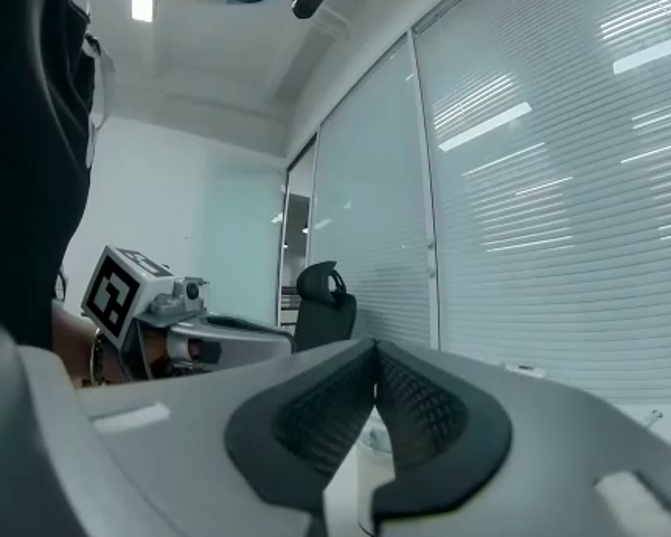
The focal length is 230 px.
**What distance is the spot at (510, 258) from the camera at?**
about 51.3 cm

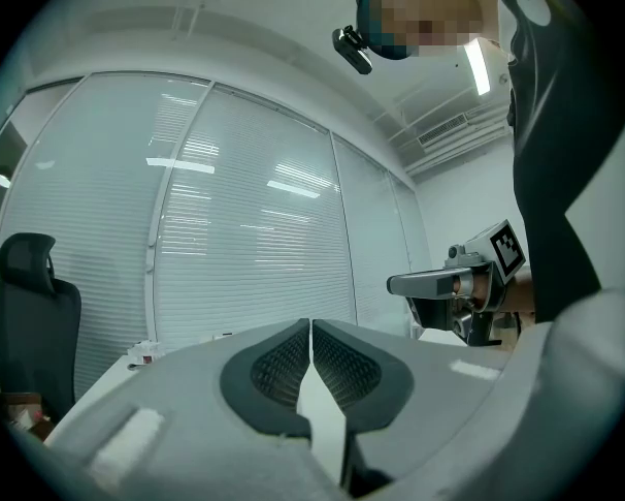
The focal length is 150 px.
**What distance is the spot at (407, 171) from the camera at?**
about 235.0 cm

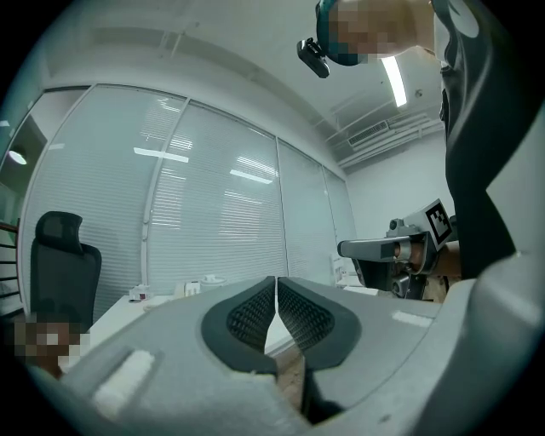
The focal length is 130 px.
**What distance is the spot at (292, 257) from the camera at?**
about 122.5 cm

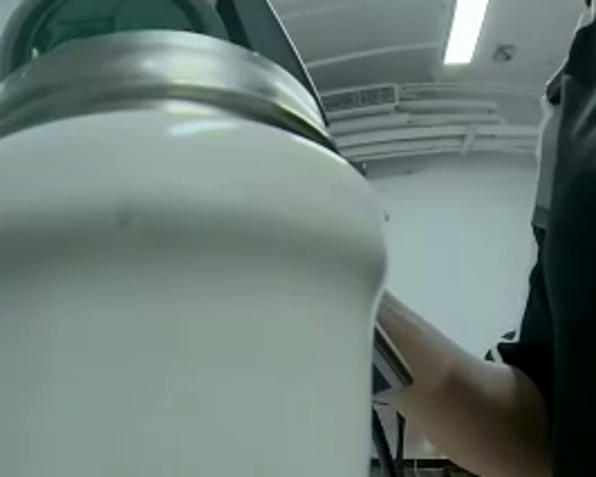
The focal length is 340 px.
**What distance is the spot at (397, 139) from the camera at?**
about 304.1 cm

